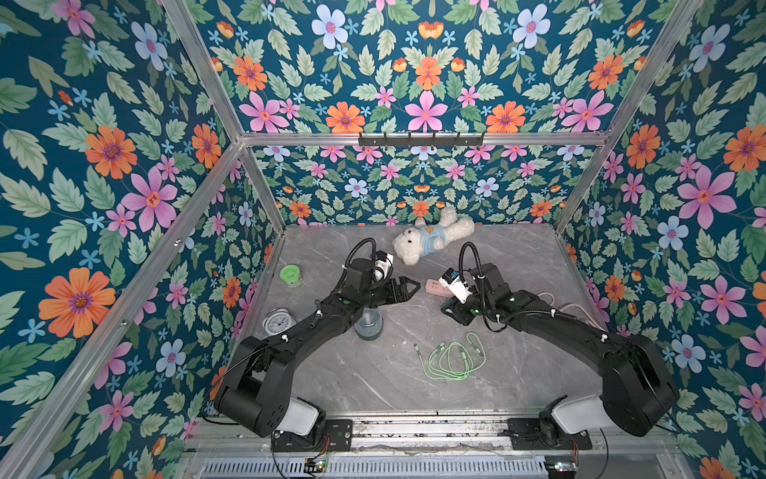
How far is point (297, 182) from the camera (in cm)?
109.2
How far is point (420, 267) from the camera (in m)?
1.089
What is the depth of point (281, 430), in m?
0.543
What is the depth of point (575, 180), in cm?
109.3
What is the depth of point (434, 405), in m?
0.807
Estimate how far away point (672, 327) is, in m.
0.758
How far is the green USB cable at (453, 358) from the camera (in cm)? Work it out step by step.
Endpoints: (420, 365), (486, 352)
True span ≈ 20.0 cm
Apparent span = sqrt((486 - 420)^2 + (365 - 352)^2) = 67 px
Focal length ≈ 290 px
Depth = focal length * true span / apparent span = 290 * 20.0 / 67 = 86.6 cm
